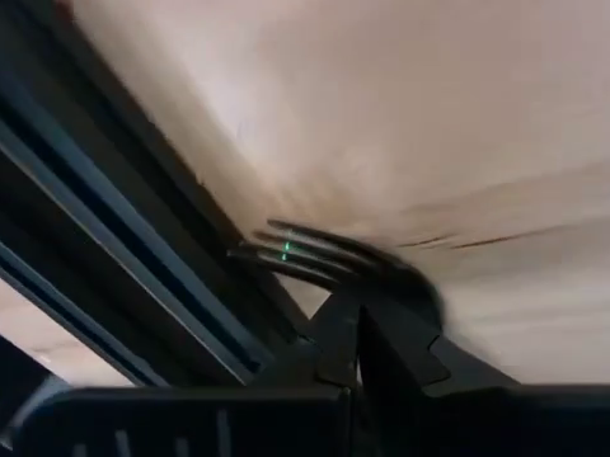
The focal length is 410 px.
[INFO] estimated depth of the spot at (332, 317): 82 mm
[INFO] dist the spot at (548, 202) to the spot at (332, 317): 49 mm
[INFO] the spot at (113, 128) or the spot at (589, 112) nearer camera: the spot at (589, 112)
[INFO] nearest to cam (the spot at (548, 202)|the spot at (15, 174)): the spot at (548, 202)
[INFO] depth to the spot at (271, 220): 105 mm
